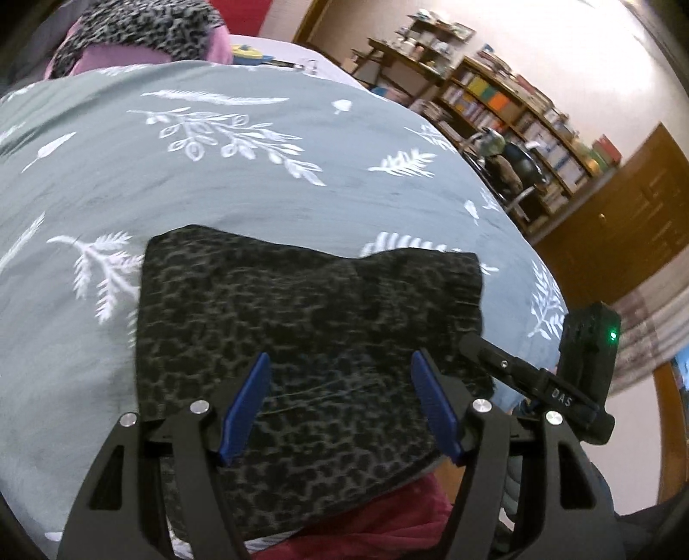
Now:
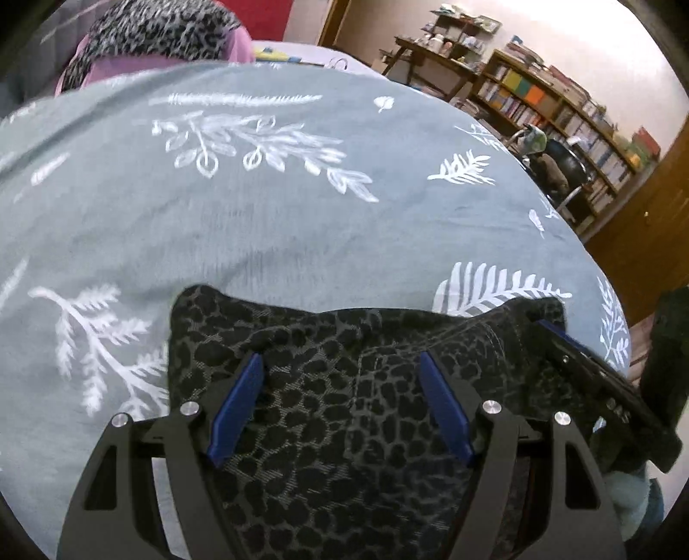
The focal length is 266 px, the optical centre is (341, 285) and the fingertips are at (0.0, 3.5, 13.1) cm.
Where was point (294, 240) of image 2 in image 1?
[258, 209]
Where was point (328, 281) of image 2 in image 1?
[280, 236]
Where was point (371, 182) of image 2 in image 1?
[321, 170]
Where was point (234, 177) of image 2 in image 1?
[215, 162]
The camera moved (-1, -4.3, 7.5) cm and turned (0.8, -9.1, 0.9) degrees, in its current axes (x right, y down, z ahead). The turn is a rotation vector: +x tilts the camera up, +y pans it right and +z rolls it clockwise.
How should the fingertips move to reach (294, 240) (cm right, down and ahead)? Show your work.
In image 1: (258, 209)
Lens distortion: too large to triangulate
Estimated depth: about 20.9 cm
Right of the camera = (x - centre x) * depth / focal length = (294 - 341) * 20.9 / 266 = -3.7 cm
Down from the camera = (y - centre y) * depth / focal length = (240 - 285) * 20.9 / 266 = -3.5 cm
Offset = (right, down, depth) - fingertips = (-3.7, -3.5, 20.9) - (0.0, 3.5, 13.1) = (-3.7, -7.0, 7.8) cm
Would closing now pinch that exact spot? no
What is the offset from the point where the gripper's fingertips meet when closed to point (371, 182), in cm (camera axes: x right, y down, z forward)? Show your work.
In image 1: (321, 170)
Lens distortion: small
With the camera's turn undone = (321, 170) rotated by (-0.8, 9.1, -0.9) degrees = (362, 174)
Parallax in x = 362 - 371 = -9 px, too small to triangulate
Estimated depth: about 29.2 cm
Right of the camera: about 3.5 cm
Down from the camera: about -12.1 cm
Offset = (right, down, depth) - fingertips = (3.5, -12.1, 29.2) - (0.0, 3.5, 13.1) = (3.5, -15.6, 16.1) cm
Would closing now pinch that exact spot? no
